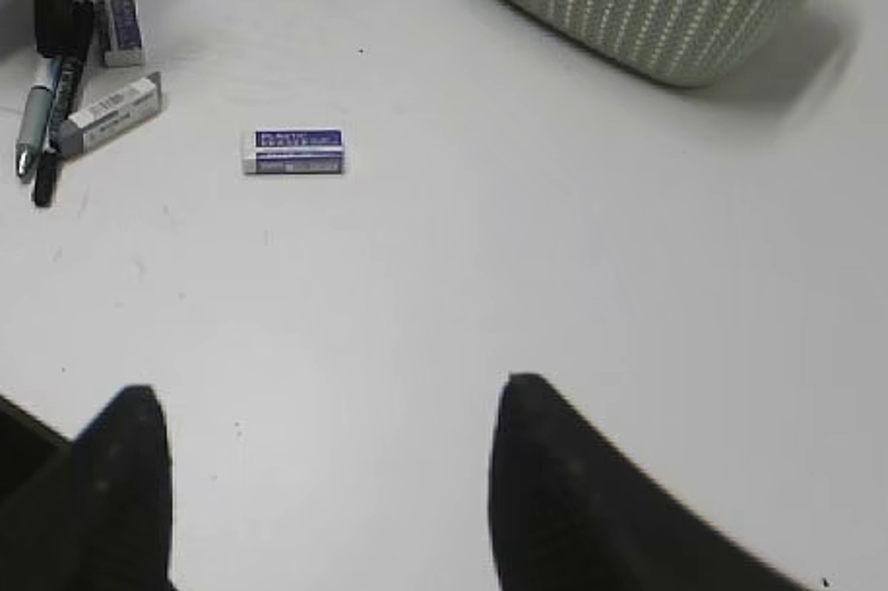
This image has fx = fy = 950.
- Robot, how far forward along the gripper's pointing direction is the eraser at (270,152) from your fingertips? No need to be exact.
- 13 in
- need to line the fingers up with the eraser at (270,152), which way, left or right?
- left
